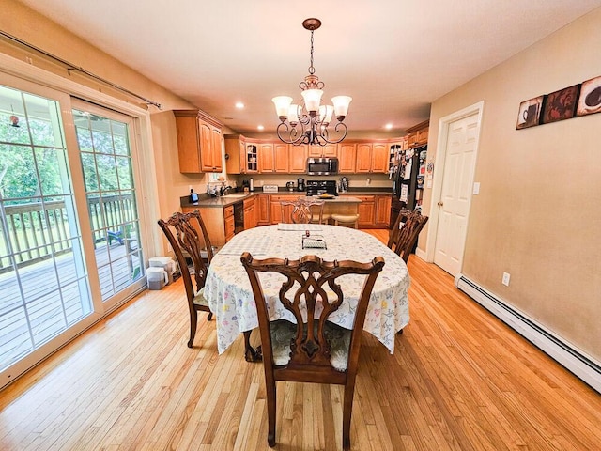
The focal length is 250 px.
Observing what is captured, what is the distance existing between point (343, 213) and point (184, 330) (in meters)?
3.32

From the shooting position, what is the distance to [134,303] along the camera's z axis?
102 inches

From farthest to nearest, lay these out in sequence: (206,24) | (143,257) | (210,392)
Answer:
(143,257), (206,24), (210,392)

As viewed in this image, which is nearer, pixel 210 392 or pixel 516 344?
pixel 210 392

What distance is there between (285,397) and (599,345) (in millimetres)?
2026

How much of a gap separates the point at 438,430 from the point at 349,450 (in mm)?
491

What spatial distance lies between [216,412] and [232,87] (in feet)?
10.8

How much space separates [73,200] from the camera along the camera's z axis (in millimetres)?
2008

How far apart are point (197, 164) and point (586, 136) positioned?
3.88 meters

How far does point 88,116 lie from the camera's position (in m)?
2.22

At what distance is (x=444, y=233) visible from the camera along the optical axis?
3533 mm

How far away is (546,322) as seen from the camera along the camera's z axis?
1.96 metres

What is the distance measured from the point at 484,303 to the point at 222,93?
12.9 ft

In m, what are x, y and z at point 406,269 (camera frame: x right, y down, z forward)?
(0.63, 0.26, 1.51)

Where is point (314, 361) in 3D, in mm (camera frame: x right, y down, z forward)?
(63, 627, 1164)

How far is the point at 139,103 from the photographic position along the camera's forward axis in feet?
8.95

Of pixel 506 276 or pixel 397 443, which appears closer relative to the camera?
pixel 397 443

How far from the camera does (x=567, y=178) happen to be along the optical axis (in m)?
1.81

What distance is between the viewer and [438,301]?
267 cm

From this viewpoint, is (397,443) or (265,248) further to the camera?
(265,248)

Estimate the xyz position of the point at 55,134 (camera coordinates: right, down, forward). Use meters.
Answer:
(-1.83, -0.68, 1.89)

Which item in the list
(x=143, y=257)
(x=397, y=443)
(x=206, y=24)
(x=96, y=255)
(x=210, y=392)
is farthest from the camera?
(x=143, y=257)

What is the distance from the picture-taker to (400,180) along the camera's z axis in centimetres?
475
